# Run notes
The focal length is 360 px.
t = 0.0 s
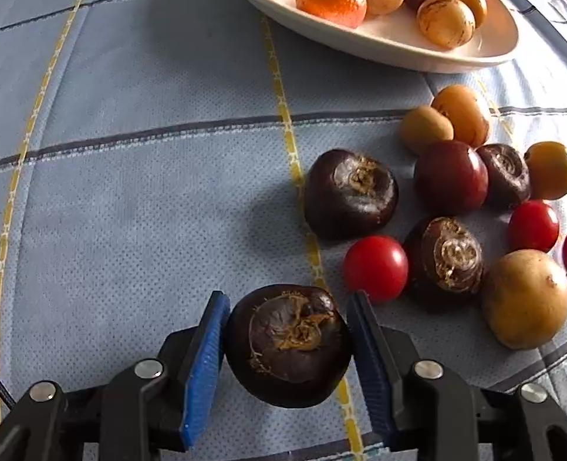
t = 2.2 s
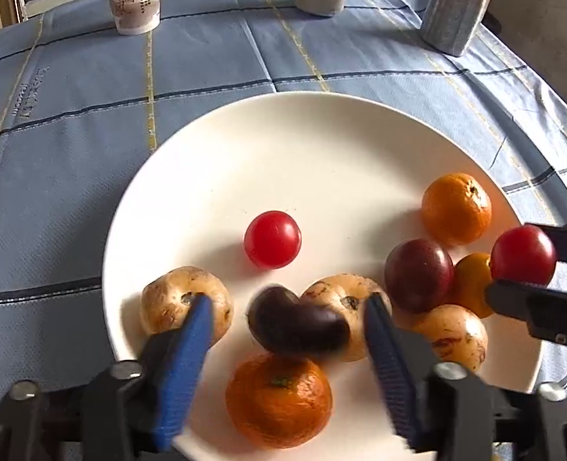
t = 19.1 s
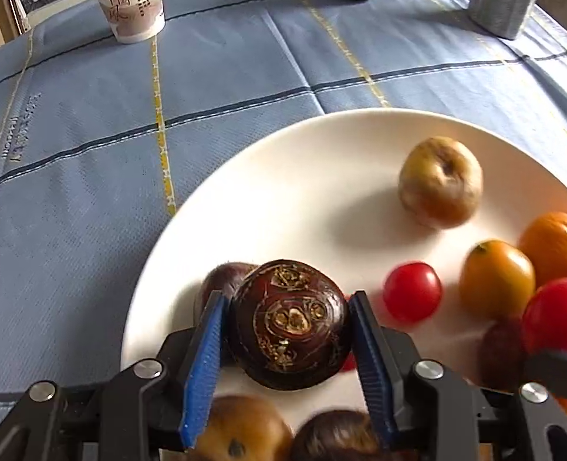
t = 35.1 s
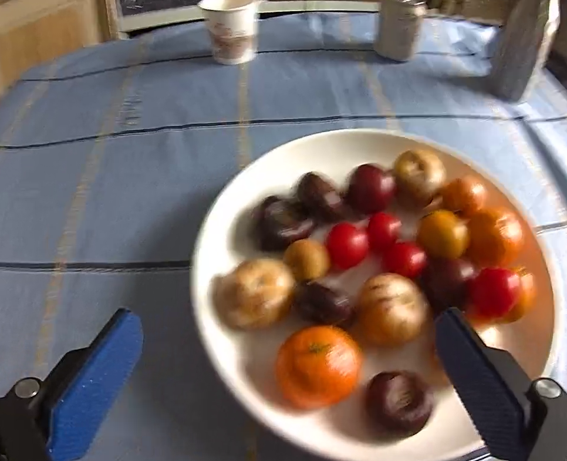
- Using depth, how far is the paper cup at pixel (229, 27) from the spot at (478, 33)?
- 0.439 metres
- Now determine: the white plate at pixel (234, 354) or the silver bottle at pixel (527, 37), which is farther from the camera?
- The silver bottle
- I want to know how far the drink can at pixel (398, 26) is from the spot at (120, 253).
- 0.423 metres
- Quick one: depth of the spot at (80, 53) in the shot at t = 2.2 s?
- 0.318 metres
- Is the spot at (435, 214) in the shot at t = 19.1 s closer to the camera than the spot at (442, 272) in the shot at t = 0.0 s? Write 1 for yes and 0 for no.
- 0
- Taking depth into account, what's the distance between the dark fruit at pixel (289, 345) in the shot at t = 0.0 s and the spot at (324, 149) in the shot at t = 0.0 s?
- 0.115 metres
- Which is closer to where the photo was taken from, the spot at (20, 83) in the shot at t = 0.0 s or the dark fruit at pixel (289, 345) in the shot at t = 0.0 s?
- The dark fruit at pixel (289, 345) in the shot at t = 0.0 s
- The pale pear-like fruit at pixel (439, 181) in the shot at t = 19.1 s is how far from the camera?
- 0.156 metres
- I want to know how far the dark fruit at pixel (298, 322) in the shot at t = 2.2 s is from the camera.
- 0.118 metres
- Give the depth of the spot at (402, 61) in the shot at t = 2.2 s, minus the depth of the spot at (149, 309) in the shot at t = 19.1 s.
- 0.221 metres
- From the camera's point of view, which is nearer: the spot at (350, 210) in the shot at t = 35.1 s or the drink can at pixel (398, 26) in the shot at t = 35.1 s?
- The spot at (350, 210) in the shot at t = 35.1 s
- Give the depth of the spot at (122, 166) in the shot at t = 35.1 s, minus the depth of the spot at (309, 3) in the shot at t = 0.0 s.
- 0.135 metres
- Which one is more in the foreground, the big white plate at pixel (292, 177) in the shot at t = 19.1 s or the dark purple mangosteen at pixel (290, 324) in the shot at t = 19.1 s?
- The dark purple mangosteen
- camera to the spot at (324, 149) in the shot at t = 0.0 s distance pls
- 0.186 metres
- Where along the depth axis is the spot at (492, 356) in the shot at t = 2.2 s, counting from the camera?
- 0.181 metres
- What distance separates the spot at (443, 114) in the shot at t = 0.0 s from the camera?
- 0.180 metres
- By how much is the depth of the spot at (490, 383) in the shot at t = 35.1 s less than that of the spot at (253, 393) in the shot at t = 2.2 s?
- 0.058 metres
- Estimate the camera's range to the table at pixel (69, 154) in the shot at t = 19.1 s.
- 0.224 metres
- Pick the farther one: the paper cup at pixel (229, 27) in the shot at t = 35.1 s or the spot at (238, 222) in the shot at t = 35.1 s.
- The paper cup at pixel (229, 27) in the shot at t = 35.1 s
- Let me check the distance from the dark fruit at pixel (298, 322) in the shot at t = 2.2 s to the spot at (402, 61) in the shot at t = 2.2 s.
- 0.346 metres
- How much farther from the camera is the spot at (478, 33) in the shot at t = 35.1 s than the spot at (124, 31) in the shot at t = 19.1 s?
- 0.221 metres
